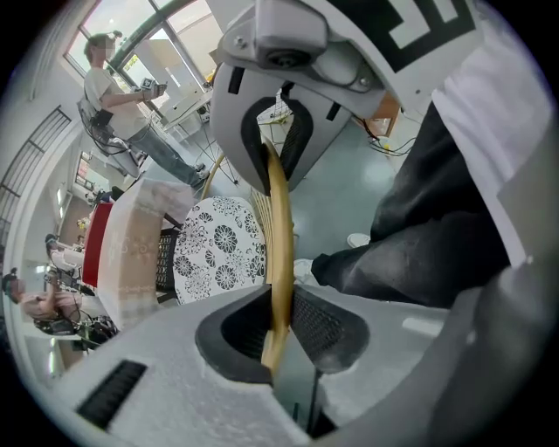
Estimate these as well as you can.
- depth margin pixel 182,134 over pixel 280,313: 183.8 cm.
- farther item, pixel 230,122 vs pixel 204,155: Pixel 204,155.
- dist pixel 182,134 to pixel 204,155: 130.7 cm.
- estimated depth of pixel 335,174: 92.7 cm.
- pixel 371,138 range from camera: 98.6 cm.
